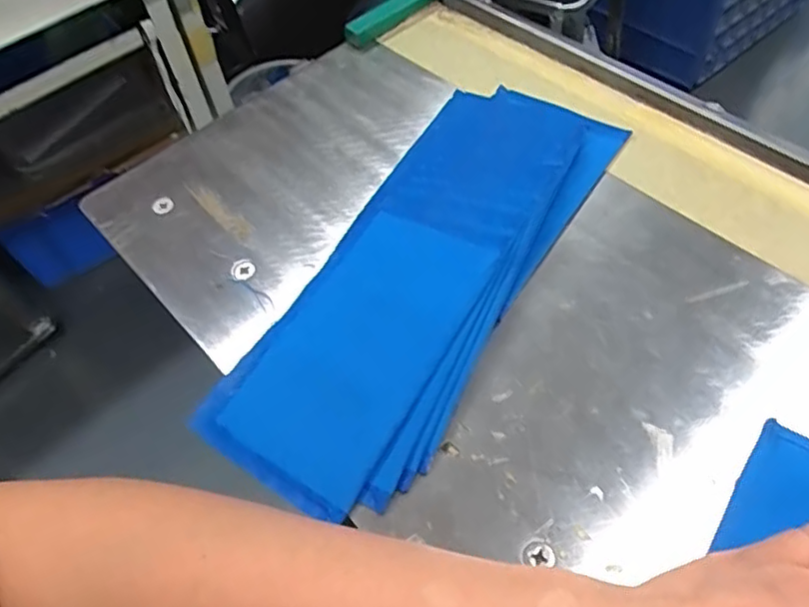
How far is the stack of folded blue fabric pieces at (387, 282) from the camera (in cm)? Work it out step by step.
Endpoints: (583, 116), (276, 492)
Actual size: about 23.9 cm
Size in the image = sqrt((583 - 276)^2 + (492 - 116)^2) = 485 px
Focal length: about 620 px
Distance from the camera = focal length * actual size / size in the image = 620 * 23.9 / 485 = 30.6 cm
